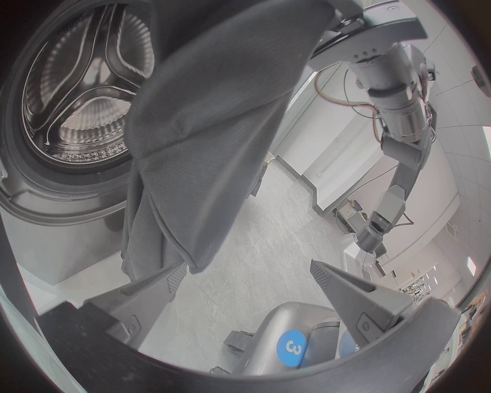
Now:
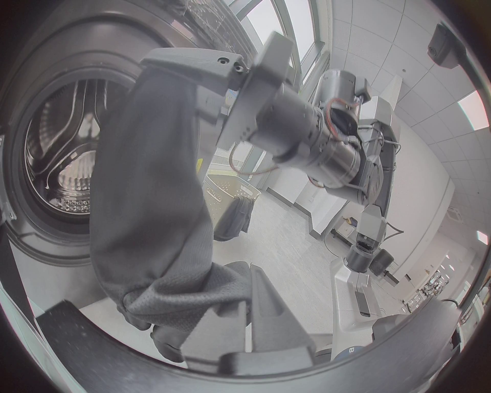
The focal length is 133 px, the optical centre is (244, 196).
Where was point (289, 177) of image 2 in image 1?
[302, 148]
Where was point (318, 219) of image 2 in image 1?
[323, 196]
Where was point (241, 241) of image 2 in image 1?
[249, 204]
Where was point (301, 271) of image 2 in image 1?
[301, 242]
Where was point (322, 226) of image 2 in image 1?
[326, 203]
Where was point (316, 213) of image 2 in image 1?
[322, 189]
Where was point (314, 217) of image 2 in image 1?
[319, 192]
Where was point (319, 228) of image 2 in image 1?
[323, 204]
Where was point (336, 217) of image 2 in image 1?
[343, 196]
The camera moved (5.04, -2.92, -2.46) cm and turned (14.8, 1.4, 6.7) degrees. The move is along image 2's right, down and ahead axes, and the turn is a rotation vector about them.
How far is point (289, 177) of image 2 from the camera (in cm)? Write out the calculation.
In image 1: (302, 148)
Lens distortion: small
Without the rotation = (302, 148) rotated by (-14.8, -1.4, -6.7) degrees = (291, 179)
Shift in x = 291 - 289 = 2 px, too small to triangulate
Depth by eye ~ 227.8 cm
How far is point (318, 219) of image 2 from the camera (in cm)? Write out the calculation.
In image 1: (323, 196)
Lens distortion: too large to triangulate
Depth by eye ~ 172.2 cm
